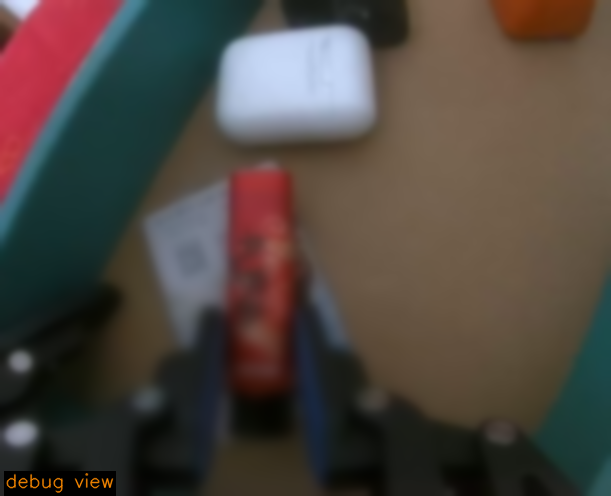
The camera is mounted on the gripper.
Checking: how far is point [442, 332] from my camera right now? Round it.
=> 13 cm
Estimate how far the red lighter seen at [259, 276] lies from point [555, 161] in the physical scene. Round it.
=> 11 cm
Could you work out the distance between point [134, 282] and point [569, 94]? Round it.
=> 18 cm
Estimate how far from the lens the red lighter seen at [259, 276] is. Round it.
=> 11 cm
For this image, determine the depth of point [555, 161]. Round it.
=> 13 cm
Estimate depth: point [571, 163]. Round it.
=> 13 cm
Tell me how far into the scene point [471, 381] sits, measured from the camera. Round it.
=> 13 cm
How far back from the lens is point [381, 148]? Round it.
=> 14 cm
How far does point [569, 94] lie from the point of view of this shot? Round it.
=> 13 cm
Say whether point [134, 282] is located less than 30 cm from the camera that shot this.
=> yep
